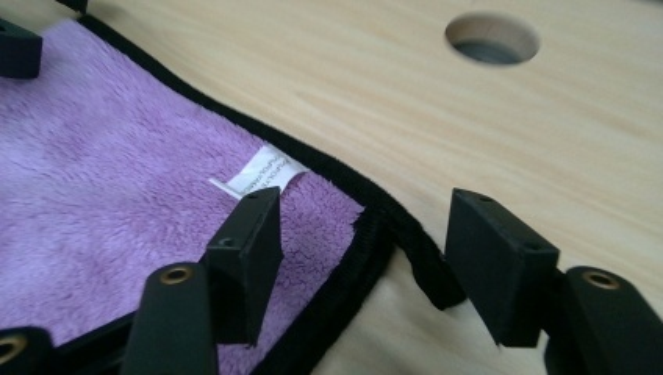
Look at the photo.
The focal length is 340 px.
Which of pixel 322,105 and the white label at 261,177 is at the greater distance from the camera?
pixel 322,105

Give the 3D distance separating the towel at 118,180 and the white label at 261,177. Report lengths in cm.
approx. 5.7 cm

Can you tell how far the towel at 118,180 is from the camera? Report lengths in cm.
approx. 13.2 cm

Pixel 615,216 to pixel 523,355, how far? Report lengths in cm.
approx. 6.7 cm

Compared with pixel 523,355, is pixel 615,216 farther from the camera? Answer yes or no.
yes

